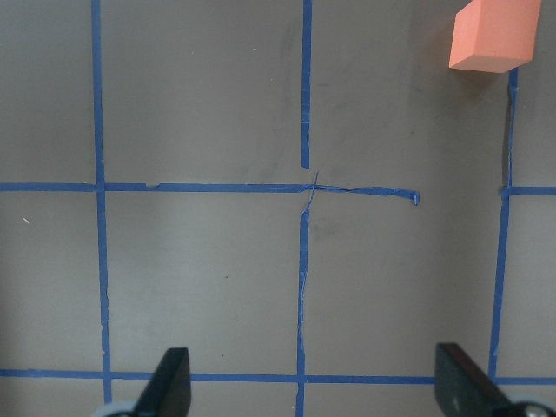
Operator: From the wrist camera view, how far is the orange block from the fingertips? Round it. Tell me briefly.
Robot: Roughly 39 cm.
